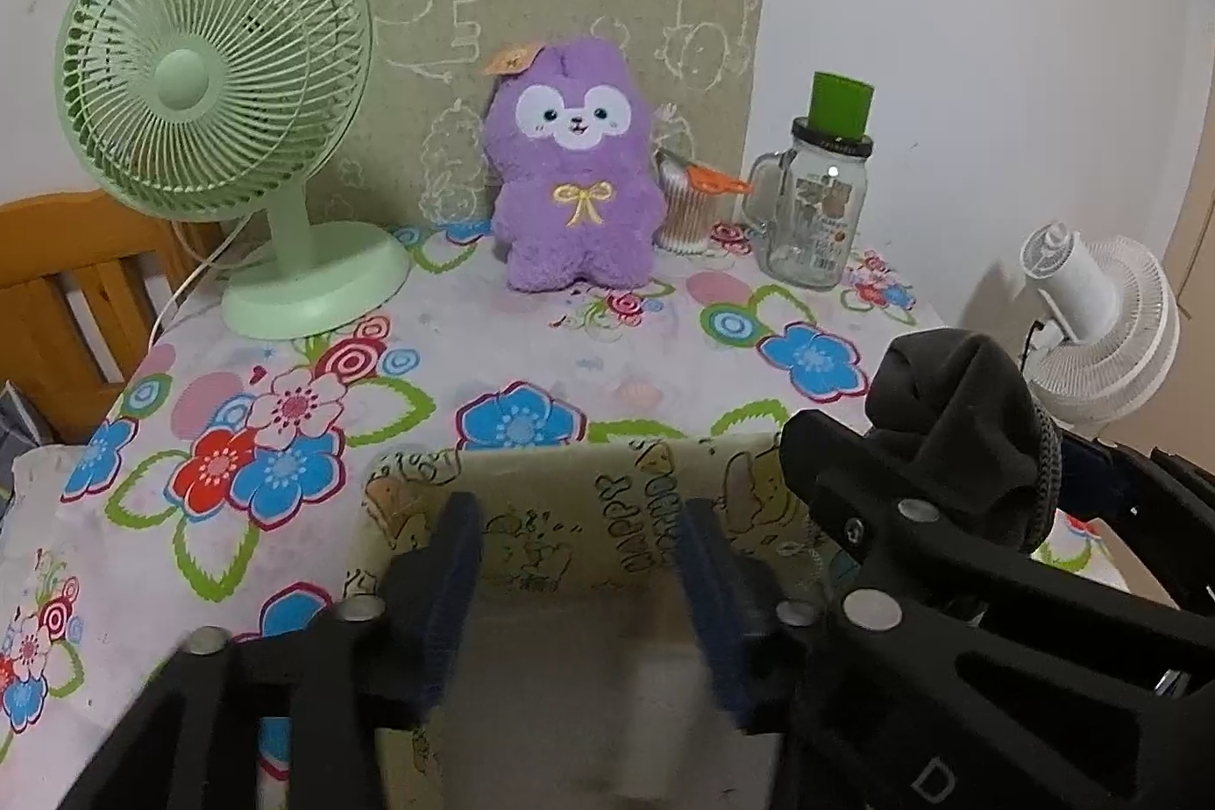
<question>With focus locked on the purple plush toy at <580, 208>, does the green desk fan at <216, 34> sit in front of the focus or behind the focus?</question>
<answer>in front of the focus</answer>
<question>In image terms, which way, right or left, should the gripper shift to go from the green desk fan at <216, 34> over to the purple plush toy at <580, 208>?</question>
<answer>right</answer>
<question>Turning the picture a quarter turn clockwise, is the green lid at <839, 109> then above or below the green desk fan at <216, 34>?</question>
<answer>below</answer>
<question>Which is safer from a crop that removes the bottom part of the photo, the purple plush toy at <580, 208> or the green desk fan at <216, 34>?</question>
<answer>the green desk fan</answer>
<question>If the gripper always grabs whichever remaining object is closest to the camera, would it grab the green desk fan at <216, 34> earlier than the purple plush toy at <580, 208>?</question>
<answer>yes</answer>
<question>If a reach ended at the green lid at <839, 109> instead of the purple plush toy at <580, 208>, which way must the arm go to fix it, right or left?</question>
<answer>left</answer>
